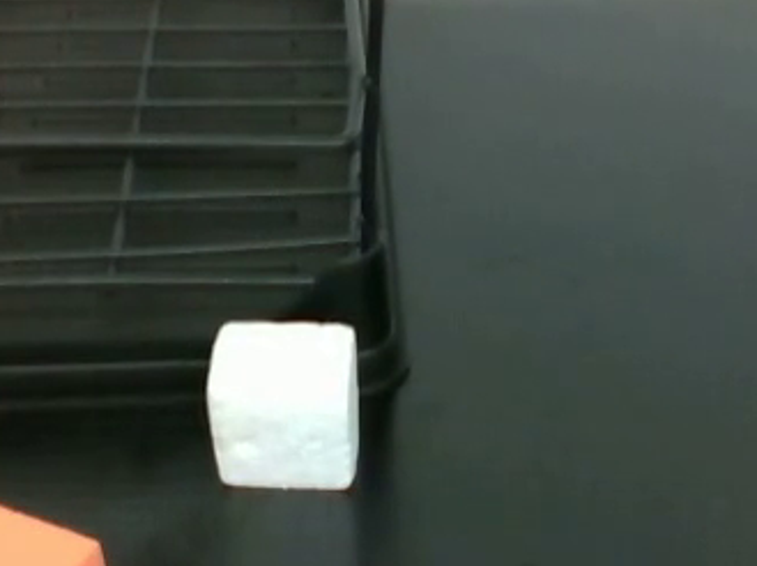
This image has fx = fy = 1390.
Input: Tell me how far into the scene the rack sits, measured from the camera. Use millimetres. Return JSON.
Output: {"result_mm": 466}
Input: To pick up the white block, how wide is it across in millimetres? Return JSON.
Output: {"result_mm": 38}
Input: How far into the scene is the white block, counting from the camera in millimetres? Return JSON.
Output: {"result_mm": 360}
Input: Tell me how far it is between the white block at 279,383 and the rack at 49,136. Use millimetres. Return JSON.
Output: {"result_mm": 164}
